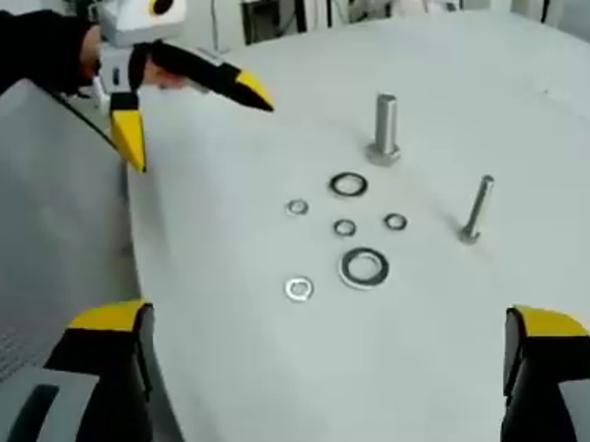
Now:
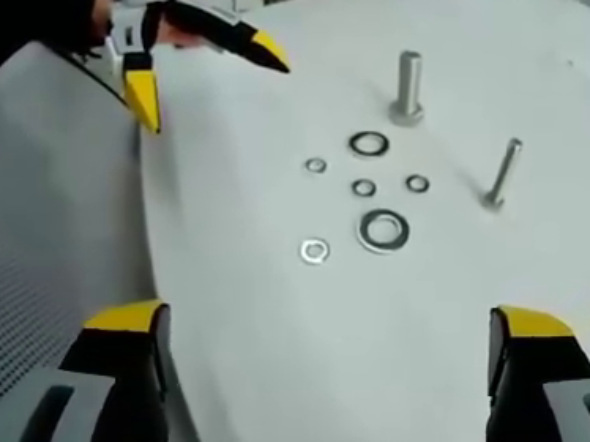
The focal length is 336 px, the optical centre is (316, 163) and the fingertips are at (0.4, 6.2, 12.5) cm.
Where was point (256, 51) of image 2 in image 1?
[240, 91]
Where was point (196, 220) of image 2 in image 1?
[183, 257]
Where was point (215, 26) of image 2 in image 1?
[199, 66]
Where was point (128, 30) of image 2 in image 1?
[115, 71]
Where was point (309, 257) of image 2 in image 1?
[294, 295]
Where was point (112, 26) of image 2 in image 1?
[100, 65]
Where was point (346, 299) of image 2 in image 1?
[330, 334]
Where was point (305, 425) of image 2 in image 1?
out of view
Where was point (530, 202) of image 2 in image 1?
[507, 235]
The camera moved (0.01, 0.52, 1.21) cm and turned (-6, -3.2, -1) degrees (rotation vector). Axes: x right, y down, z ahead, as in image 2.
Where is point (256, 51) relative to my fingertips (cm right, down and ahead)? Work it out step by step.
Match in image 1: (240, 91)
Lens distortion: small
Without the rotation = (240, 91) rotated by (6, 3.2, 1) degrees = (259, 53)
Disparity in x = 259 - 256 = 3 px, too small to triangulate
Depth ≈ 29.7 cm
Right of the camera ≈ -5.6 cm
Down from the camera ≈ -10.5 cm
Offset = (right, down, depth) - fingertips = (-5.6, -10.5, 29.7) - (0.4, 6.2, 12.5) = (-6.0, -16.7, 17.2) cm
Between the fingers? no
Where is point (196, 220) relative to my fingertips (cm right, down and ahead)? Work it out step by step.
Match in image 1: (183, 257)
Lens distortion: too large to triangulate
Depth ≈ 24.1 cm
Right of the camera ≈ -9.1 cm
Down from the camera ≈ 4.3 cm
Offset = (right, down, depth) - fingertips = (-9.1, 4.3, 24.1) - (0.4, 6.2, 12.5) = (-9.5, -1.9, 11.6) cm
Between the fingers? no
